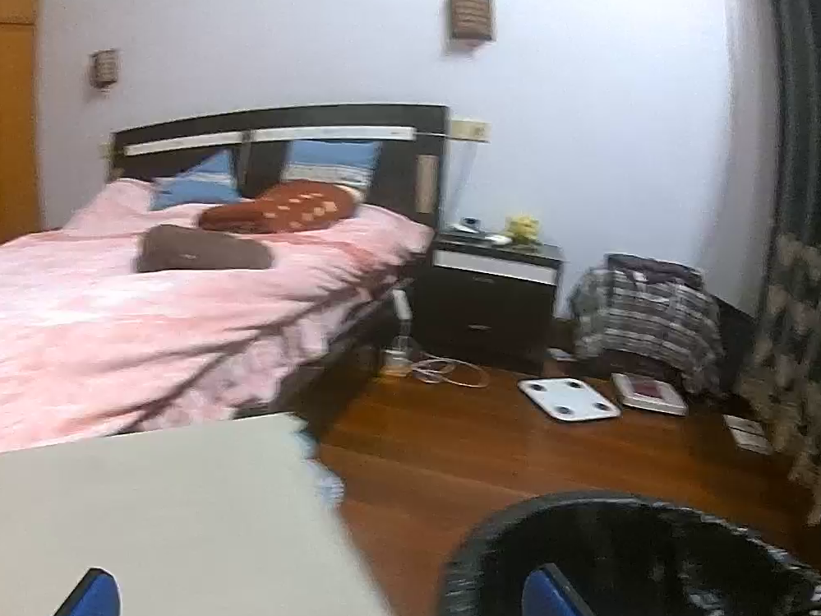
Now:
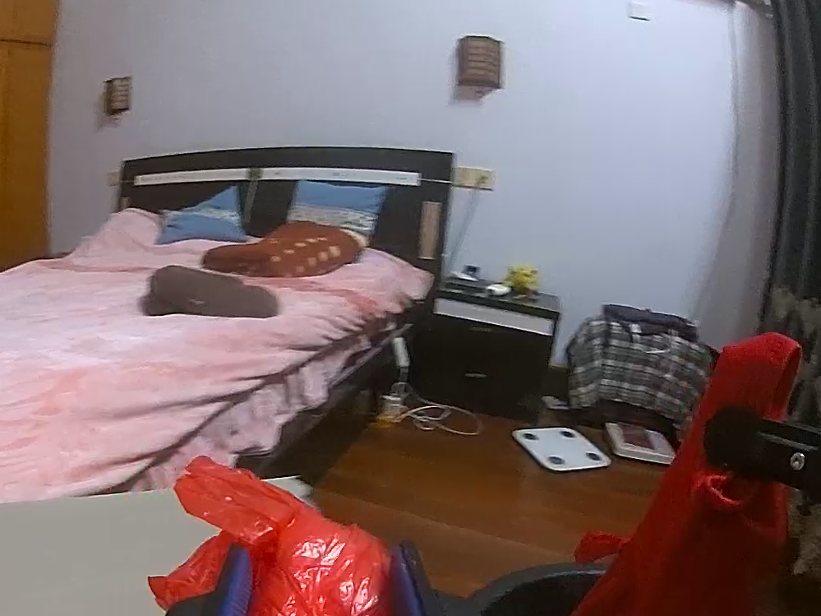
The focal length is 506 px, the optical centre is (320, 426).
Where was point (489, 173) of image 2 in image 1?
[484, 125]
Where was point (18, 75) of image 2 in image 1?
[3, 56]
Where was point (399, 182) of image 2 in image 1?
[394, 137]
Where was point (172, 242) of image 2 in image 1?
[166, 207]
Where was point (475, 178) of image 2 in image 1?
[470, 130]
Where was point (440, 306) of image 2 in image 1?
[440, 258]
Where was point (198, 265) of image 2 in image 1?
[191, 225]
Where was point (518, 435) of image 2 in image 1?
[525, 386]
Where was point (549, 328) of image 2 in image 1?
[552, 277]
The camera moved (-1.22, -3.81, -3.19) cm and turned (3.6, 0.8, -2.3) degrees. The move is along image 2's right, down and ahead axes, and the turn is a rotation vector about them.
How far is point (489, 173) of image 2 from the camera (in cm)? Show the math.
Match in image 1: (484, 125)
Lens distortion: too large to triangulate
Depth by eye: about 188.2 cm
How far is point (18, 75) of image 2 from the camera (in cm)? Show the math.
Match in image 1: (3, 56)
Lens distortion: too large to triangulate
Depth by eye: about 230.1 cm
